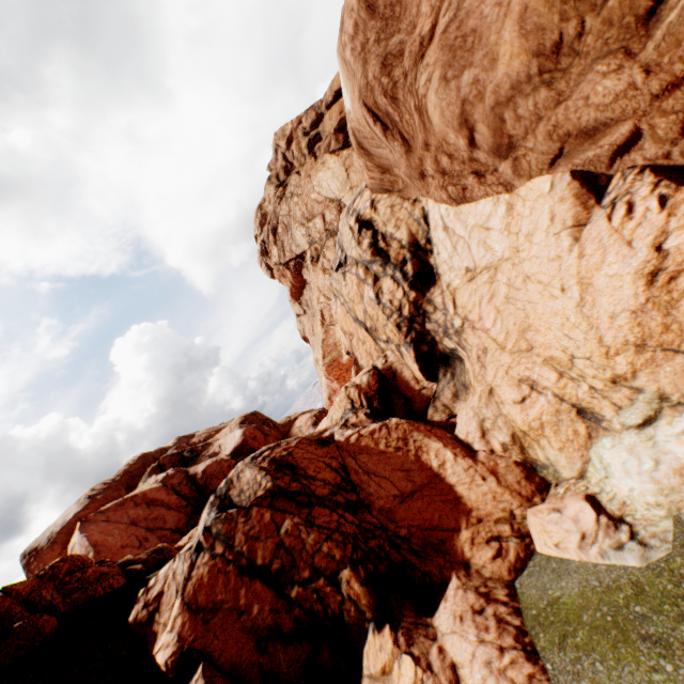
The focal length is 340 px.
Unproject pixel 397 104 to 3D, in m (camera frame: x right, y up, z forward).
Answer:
(1.68, 7.27, 10.46)

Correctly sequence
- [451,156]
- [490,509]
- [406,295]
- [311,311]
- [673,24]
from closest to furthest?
[673,24] < [490,509] < [451,156] < [406,295] < [311,311]

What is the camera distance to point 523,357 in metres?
8.62

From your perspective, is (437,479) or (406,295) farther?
(406,295)

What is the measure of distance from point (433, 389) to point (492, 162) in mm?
7327

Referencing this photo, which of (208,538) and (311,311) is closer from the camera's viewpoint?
(208,538)

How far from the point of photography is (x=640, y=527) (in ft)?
17.5

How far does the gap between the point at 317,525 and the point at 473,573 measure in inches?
139

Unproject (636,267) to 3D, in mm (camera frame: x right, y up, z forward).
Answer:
(5398, 1362, 6270)

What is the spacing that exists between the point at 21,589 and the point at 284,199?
101 feet

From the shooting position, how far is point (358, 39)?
1076 cm

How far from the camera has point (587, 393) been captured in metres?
7.07

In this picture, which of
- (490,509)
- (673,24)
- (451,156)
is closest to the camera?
(673,24)

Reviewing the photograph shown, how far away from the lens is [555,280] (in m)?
7.75

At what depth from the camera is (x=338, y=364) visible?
91.4 ft

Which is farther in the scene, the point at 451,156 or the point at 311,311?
the point at 311,311

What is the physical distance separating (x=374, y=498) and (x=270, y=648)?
3.81 m

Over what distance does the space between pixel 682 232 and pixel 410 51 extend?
8183 millimetres

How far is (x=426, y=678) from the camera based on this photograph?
5375 mm

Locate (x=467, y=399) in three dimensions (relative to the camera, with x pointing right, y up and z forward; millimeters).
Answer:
(4102, -1868, 11172)

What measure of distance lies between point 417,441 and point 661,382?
5.84 meters

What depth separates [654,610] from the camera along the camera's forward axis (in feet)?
14.4

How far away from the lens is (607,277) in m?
6.68
